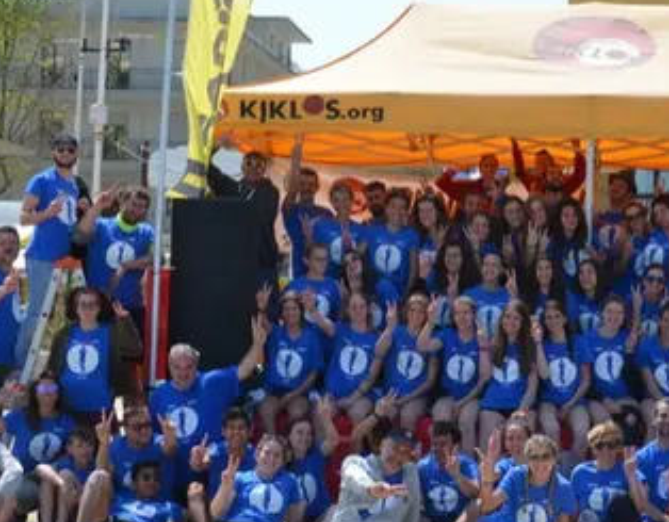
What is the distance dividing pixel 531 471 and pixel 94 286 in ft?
10.7

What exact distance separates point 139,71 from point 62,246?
161 ft

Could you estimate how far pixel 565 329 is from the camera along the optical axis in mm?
10818

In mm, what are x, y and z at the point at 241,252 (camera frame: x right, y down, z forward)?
(-570, -53, 11213)

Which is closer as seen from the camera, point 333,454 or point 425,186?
point 333,454

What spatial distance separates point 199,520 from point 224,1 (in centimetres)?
345

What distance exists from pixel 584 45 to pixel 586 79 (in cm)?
71

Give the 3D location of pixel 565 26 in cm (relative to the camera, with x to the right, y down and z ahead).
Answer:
(158, -161, 1230)

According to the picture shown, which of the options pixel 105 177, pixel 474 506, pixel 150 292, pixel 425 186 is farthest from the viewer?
pixel 105 177

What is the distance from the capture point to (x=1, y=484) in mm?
10205

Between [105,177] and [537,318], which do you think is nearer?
[537,318]

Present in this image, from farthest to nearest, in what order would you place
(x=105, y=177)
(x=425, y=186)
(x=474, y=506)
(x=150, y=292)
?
(x=105, y=177), (x=425, y=186), (x=150, y=292), (x=474, y=506)

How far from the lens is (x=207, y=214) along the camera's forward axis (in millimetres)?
11259

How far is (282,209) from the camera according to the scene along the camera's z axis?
12124 mm

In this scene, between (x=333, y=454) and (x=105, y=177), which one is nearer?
(x=333, y=454)

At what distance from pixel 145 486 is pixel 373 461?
1.36 metres

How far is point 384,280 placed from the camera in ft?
37.7

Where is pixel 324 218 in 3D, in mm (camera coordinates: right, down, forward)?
(-63, -284, 12046)

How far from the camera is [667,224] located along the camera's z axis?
11.5 meters

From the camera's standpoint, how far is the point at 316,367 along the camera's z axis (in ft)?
35.8

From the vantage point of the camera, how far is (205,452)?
399 inches

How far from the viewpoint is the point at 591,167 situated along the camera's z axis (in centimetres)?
1207

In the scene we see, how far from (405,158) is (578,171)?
62.9 inches
